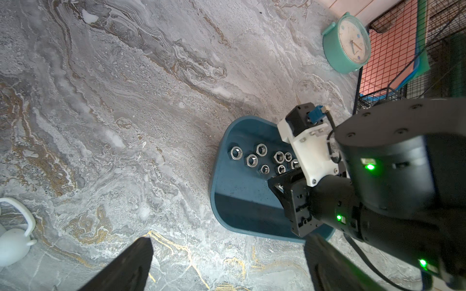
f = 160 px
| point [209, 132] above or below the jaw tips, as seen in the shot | above |
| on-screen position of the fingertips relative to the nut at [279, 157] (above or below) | below |
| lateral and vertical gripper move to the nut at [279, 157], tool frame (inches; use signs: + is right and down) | [4.1, 3.1] |
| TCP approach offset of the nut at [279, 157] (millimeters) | 230 |
